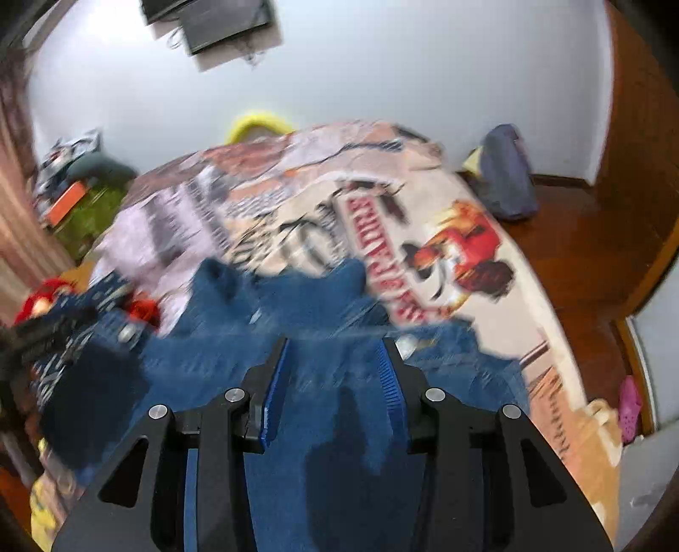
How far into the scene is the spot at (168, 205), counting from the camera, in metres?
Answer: 0.442 metres
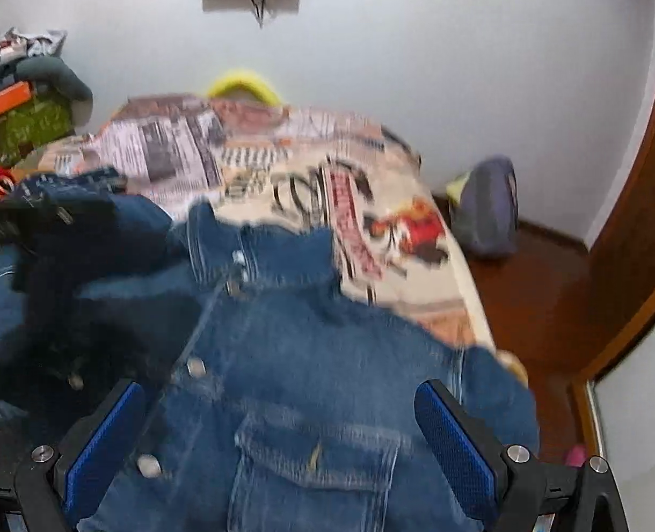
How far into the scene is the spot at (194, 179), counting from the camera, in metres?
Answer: 0.584 metres
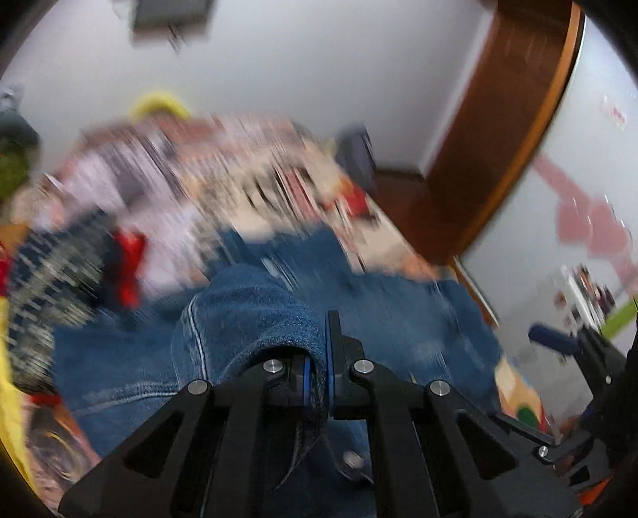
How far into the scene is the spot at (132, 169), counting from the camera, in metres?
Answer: 0.375 metres
